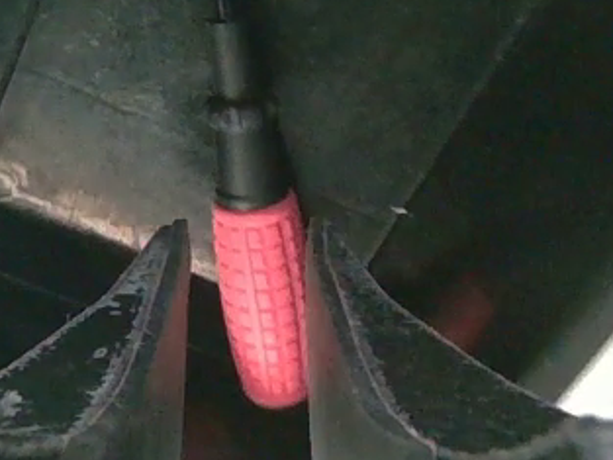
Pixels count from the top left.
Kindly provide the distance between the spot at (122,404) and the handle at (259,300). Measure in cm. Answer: It's about 12.2 cm.
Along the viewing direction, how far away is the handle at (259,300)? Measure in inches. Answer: The camera is 7.8 in from the handle at (259,300).
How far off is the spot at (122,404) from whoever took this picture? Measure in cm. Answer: 7.6 cm or so.
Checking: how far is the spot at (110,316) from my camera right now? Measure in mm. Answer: 101 mm or so.
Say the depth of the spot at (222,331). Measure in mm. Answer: 213 mm, roughly.
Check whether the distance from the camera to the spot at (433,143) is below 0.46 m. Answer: yes
